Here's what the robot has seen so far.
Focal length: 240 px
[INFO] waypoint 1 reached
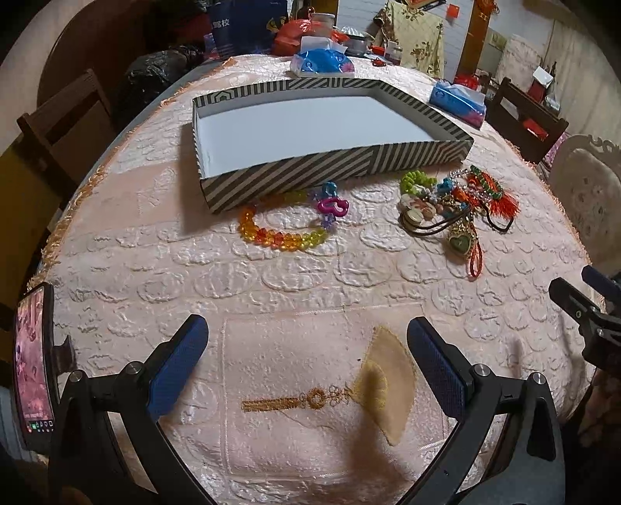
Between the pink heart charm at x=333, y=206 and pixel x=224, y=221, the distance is 8.6 cm.
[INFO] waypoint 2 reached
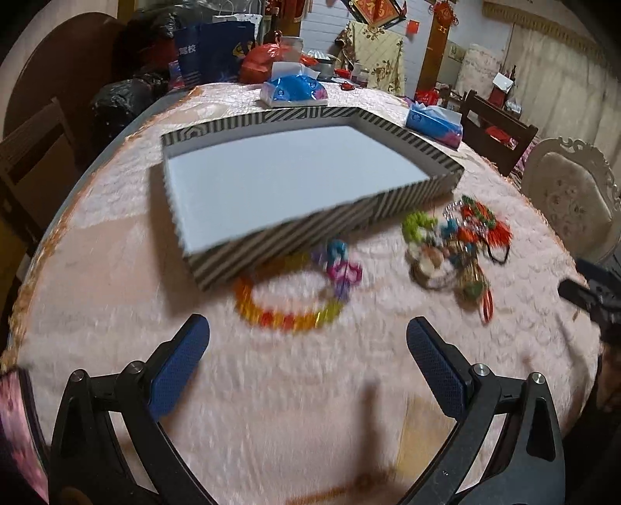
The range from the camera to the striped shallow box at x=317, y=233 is 17.2 cm.
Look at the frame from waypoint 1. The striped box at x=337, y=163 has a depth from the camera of 19.1 cm.
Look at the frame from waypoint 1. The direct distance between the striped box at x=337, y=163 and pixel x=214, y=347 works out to 16.7 cm.
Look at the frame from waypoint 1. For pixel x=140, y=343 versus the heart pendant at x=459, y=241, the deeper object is the heart pendant at x=459, y=241.
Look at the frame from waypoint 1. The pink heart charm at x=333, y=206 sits 17.8 cm from the camera.
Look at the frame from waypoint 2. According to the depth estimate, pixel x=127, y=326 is 12.2 cm from the camera.
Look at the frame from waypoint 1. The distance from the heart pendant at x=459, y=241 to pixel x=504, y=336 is 9.0 cm.
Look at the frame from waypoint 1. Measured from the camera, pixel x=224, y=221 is 18.2 cm away.
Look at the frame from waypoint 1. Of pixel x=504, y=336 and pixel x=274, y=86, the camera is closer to pixel x=504, y=336.
